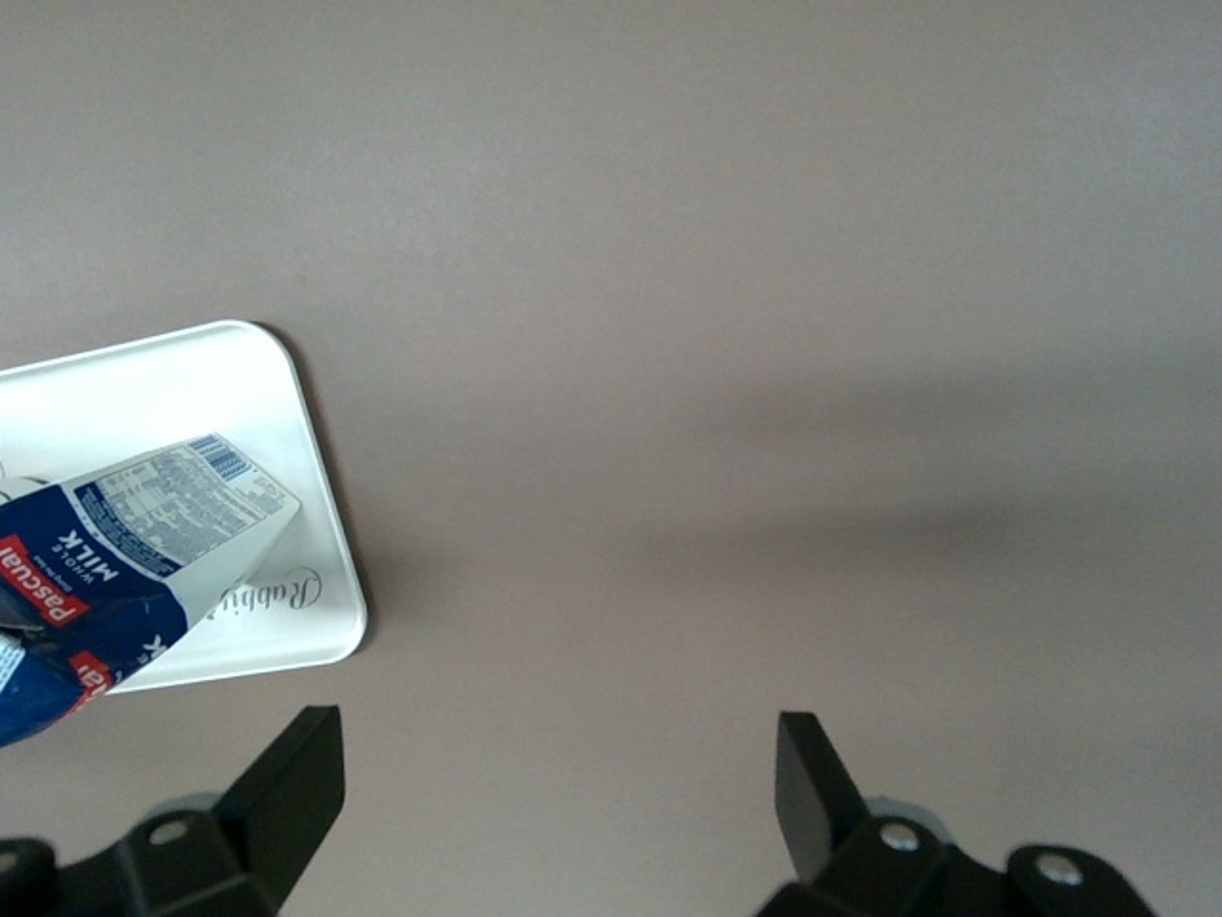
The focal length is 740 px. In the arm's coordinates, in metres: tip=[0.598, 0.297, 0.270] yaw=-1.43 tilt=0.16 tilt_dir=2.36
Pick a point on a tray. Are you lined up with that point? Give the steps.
Tray: at (83, 411)
Going straight down, the gripper lands at: (650, 466)
Gap right in the picture ≈ -0.357 m
Gap up in the picture ≈ 0.030 m
Picture right, in the arm's axes = (cos(yaw), sin(yaw)) = (cos(-1.43), sin(-1.43)) = (0.140, -0.990)
Picture up, in the arm's axes = (-sin(yaw), cos(yaw)) = (0.990, 0.140)
Move = gap right × picture right + gap up × picture up = -0.357 × (0.140, -0.990) + 0.030 × (0.990, 0.140) = (-0.020, 0.358) m
Target = tip + move = (0.598, 0.297) + (-0.020, 0.358) = (0.578, 0.655) m
Length of the move = √((-0.020)² + 0.358²) = 0.359 m
Lined up (within 0.02 m)? 0.359 ≥ 0.02, so no
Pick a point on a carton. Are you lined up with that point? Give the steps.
Carton: at (125, 553)
Going straight down, the gripper lands at: (650, 466)
Gap right in the picture ≈ -0.249 m
Gap up in the picture ≈ -0.023 m
Picture right, in the arm's axes = (cos(yaw), sin(yaw)) = (cos(-1.43), sin(-1.43)) = (0.140, -0.990)
Picture up, in the arm's axes = (-sin(yaw), cos(yaw)) = (0.990, 0.140)
Move = gap right × picture right + gap up × picture up = -0.249 × (0.140, -0.990) + (-0.023) × (0.990, 0.140) = (-0.058, 0.243) m
Target = tip + move = (0.598, 0.297) + (-0.058, 0.243) = (0.540, 0.540) m
Length of the move = √((-0.058)² + 0.243²) = 0.250 m
Lined up (within 0.02 m)? 0.250 ≥ 0.02, so no
